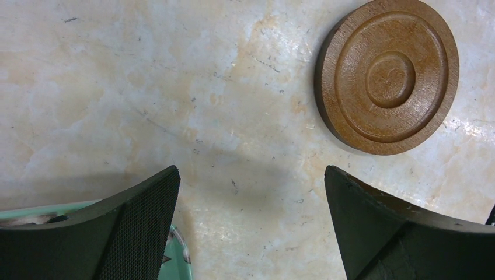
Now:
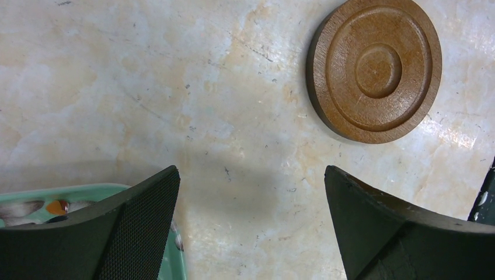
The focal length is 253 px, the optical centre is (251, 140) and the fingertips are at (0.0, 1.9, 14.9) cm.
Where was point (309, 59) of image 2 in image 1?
[318, 68]
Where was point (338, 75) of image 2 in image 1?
[348, 85]
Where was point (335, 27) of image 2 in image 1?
[345, 36]
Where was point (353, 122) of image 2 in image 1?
[363, 134]
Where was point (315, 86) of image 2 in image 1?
[323, 98]
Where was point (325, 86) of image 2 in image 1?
[334, 97]
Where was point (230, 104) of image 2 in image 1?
[236, 117]
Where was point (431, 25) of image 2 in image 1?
[447, 31]
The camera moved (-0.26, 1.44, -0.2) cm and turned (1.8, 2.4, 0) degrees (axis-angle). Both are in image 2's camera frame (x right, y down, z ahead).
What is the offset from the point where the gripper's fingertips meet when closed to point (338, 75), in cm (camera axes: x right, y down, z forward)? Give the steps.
Match in image 1: (348, 85)
Lens distortion: small
With the camera's turn undone = (348, 85) rotated by (-1.8, -2.4, 0) degrees = (335, 94)
Shift in y = 94 − 75 = 19 px
Pixels from centre = 94 − 140 = -46 px
Depth = (focal length × move down − pixels from centre × move ahead) / shift = (253 × 1.44 − (-46) × (-0.2)) / 19 = (364.32 − 9.2) / 19 = 355.12 / 19 = 18.7 cm
Right of the camera = (x − centre x) × depth / focal length = (338 − 251) × 18.7 / 253 = 6.4 cm
Down from the camera = (y − centre y) × depth / focal length = (75 − 140) × 18.7 / 253 = -4.8 cm
Offset = (right, down, depth) − fingertips = (6.4, -4.8, 18.7) − (0.0, 1.9, 14.9) = (6.4, -6.7, 3.8) cm
Would the fingertips close on that exact spot? no
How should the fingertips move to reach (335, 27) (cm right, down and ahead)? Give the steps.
Match in image 1: (345, 36)
Lens distortion: small
With the camera's turn undone = (345, 36) rotated by (-1.8, -2.4, 0) degrees = (332, 47)
Shift in y = 47 − 27 = 20 px
Pixels from centre = 47 − 140 = -93 px
Depth = (focal length × move down − pixels from centre × move ahead) / shift = (253 × 1.44 − (-93) × (-0.2)) / 20 = (364.32 − 18.6) / 20 = 345.72 / 20 = 17.3 cm
Right of the camera = (x − centre x) × depth / focal length = (335 − 251) × 17.3 / 253 = 5.7 cm
Down from the camera = (y − centre y) × depth / focal length = (27 − 140) × 17.3 / 253 = -7.7 cm
Offset = (right, down, depth) − fingertips = (5.7, -7.7, 17.3) − (0.0, 1.9, 14.9) = (5.7, -9.6, 2.4) cm
Would the fingertips close on that exact spot? no
